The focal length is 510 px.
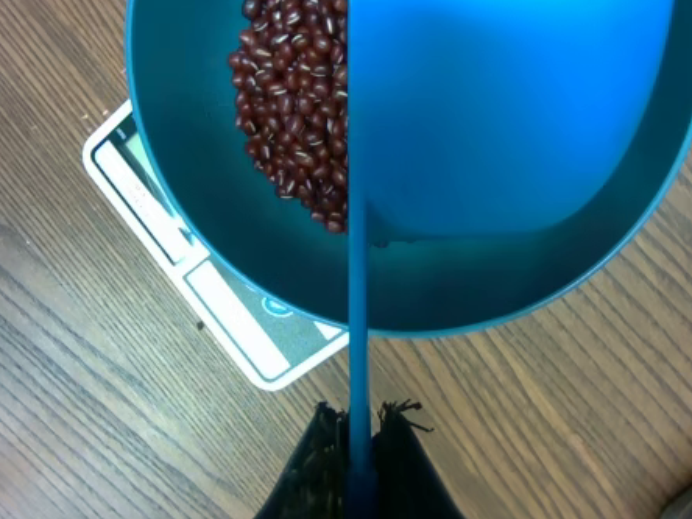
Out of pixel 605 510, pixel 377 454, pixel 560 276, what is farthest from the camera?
pixel 605 510

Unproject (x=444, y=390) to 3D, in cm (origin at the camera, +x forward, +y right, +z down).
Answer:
(25.8, 5.1, 6.7)

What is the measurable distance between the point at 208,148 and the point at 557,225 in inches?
4.87

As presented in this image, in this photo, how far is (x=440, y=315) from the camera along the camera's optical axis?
15.8 centimetres

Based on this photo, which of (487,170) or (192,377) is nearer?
(487,170)

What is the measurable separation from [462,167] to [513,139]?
0.063 feet

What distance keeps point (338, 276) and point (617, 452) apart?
0.18 m

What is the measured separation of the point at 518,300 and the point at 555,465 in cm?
15.2

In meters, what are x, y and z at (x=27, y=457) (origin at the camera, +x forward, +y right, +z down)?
(0.290, -0.176, 0.110)

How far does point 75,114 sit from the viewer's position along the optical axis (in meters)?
0.26

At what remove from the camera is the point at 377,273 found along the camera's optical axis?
0.18 meters

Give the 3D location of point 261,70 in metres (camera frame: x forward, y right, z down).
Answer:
(0.186, -0.031, -0.069)

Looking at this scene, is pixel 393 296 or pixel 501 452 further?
pixel 501 452

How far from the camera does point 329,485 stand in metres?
0.07

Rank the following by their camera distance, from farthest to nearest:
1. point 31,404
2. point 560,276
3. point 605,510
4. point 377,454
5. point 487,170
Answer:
point 31,404 > point 605,510 > point 487,170 > point 560,276 > point 377,454

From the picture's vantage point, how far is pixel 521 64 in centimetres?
15.9

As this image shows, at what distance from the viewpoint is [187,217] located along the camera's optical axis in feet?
0.50

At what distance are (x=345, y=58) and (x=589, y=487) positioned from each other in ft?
0.79

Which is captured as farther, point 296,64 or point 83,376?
point 83,376

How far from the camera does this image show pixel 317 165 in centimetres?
19.1

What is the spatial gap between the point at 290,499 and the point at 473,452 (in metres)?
0.22

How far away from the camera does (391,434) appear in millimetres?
79

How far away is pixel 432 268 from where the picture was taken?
18.3 cm
